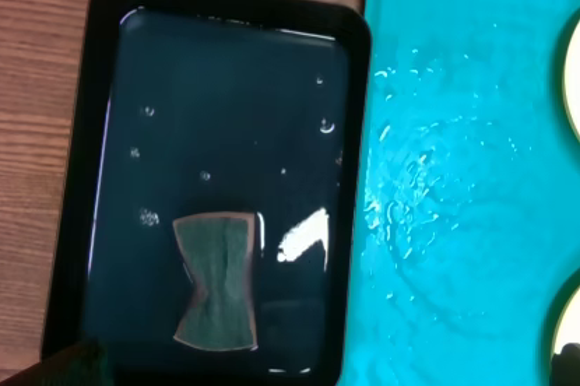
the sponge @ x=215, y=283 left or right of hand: left
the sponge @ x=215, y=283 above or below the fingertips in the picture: above
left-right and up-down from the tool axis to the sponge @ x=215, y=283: left 7.8 cm; down 11.0 cm
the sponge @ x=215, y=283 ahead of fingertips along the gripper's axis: 17.8 cm
